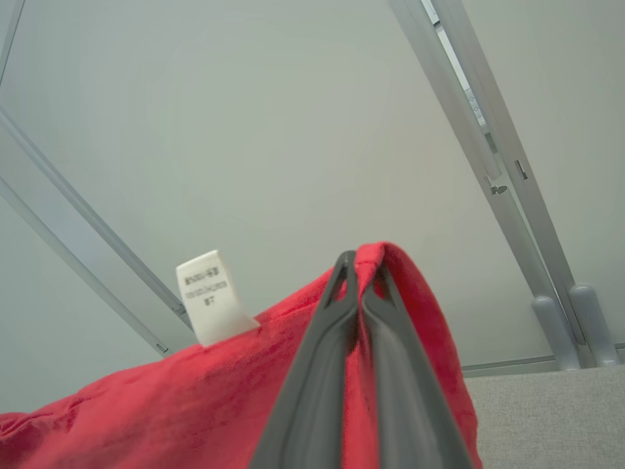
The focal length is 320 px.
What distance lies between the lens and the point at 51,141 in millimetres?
945

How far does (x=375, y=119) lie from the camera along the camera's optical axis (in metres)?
0.531

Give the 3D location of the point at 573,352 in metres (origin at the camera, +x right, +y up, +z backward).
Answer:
(0.501, -0.229, -0.556)

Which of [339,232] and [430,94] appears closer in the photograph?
[430,94]

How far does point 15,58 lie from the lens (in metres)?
0.835

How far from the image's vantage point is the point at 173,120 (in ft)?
2.371

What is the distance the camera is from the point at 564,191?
45.7 centimetres

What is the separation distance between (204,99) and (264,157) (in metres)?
0.163

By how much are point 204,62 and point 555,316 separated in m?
0.810

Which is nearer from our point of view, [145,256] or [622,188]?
[622,188]

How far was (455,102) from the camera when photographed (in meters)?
0.464

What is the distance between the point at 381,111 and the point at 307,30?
17.3 centimetres

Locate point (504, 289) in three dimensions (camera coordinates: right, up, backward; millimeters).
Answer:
(372, -107, -583)

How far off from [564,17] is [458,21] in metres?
0.131

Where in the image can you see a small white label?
[209, 296]

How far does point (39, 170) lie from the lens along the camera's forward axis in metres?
0.949

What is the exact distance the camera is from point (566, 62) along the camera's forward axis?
0.379 metres

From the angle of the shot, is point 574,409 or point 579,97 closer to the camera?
point 574,409
